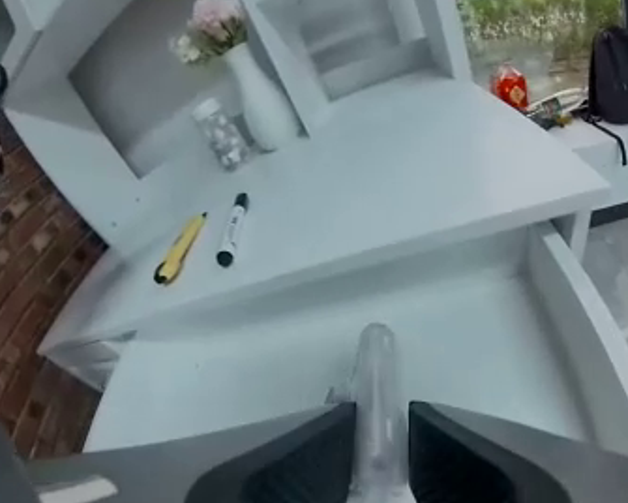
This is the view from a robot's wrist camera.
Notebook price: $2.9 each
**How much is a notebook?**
A notebook costs $2.9.

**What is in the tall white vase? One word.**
Flowers

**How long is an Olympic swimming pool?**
50 metres

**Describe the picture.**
A gripper holds a clear, rounded cylinder over an open drawer of a white desk, which has a vase, a jar and a couple of small tools on top.

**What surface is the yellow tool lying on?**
A white desktop

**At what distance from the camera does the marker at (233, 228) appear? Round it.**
12 inches

